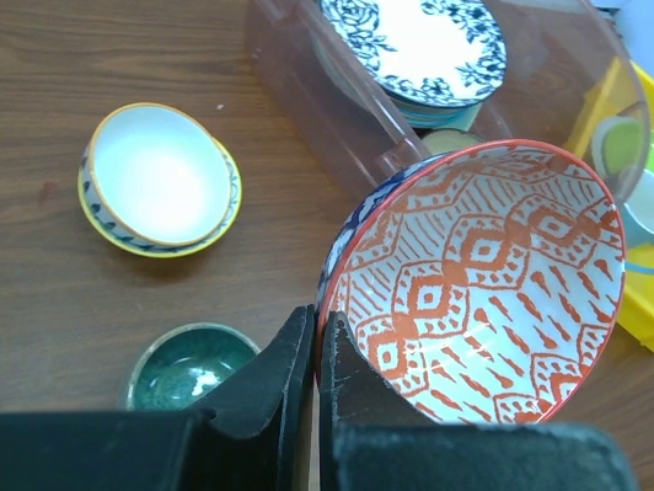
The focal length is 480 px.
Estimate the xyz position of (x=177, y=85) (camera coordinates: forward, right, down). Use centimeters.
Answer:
(48.3, -15.0, -16.0)

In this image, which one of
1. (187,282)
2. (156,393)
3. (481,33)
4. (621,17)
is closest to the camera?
(156,393)

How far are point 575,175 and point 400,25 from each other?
42.2cm

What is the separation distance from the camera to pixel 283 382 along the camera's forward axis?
0.088 m

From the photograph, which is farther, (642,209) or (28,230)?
(642,209)

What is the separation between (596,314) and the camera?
0.575 feet

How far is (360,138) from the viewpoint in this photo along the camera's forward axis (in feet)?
1.284

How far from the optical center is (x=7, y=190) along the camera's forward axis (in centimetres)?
39.7

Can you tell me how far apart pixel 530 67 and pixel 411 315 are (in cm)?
49.0

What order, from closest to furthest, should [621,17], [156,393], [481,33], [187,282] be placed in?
[156,393] < [187,282] < [481,33] < [621,17]

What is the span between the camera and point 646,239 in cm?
48.3

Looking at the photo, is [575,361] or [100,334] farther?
[100,334]

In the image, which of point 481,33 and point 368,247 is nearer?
point 368,247

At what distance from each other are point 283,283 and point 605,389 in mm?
376

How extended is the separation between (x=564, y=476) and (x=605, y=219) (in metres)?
0.158

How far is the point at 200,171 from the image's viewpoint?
40.2 centimetres

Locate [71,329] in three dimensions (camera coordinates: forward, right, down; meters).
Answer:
(0.375, -0.196, 0.064)

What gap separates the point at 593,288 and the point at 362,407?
13.8 centimetres

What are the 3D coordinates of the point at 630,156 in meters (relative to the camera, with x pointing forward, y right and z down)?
(0.436, 0.286, -0.084)

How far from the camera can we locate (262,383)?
0.287 ft

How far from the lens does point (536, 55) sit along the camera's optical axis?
554 millimetres

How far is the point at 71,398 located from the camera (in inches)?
14.13

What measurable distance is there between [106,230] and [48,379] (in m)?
0.118
